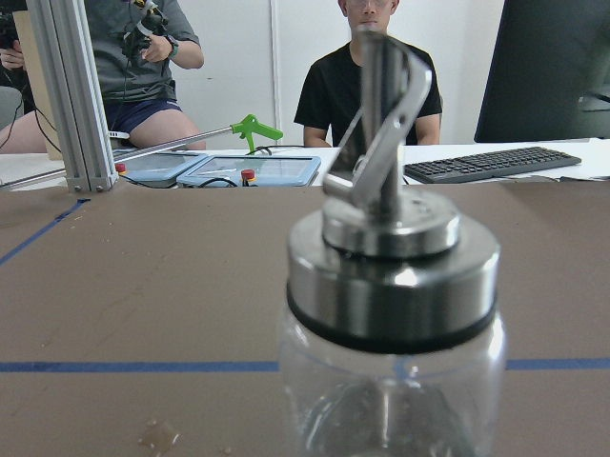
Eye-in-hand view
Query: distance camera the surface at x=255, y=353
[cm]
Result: I'd estimate 32.2 cm.
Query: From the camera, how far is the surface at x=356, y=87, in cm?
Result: I'd estimate 156.4 cm.
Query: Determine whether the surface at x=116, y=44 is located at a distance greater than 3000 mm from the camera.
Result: no
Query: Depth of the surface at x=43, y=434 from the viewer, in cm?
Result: I'd estimate 25.8 cm.
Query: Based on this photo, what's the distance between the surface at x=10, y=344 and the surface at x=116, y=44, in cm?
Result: Estimated: 145.6 cm.
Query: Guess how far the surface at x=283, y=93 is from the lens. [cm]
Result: 248.1 cm.
